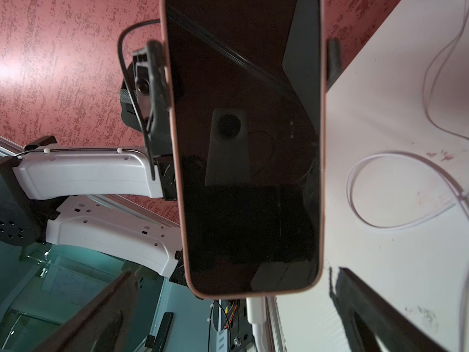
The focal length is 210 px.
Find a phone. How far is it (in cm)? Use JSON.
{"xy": [243, 34], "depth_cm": 9.1}
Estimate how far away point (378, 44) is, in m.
0.408
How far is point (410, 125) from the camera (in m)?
0.268
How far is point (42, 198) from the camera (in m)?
0.276
